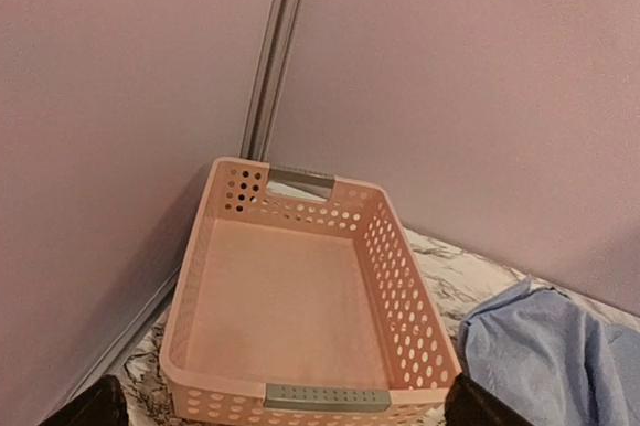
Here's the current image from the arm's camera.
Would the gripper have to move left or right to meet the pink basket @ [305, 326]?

right

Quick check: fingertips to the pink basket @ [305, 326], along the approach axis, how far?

about 8.3 inches

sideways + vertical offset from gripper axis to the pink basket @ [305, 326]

0.8 inches right and 6.5 inches down

